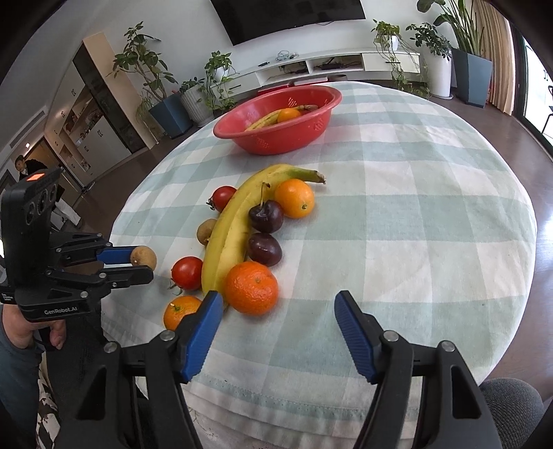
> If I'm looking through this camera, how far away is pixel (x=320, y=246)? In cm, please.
17.5 cm
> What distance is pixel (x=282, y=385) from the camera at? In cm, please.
11.4 cm
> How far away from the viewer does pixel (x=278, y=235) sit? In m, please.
0.195 m
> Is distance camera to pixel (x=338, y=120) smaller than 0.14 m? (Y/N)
N
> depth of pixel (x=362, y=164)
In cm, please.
21.5 cm
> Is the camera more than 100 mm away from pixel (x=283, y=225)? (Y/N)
Y
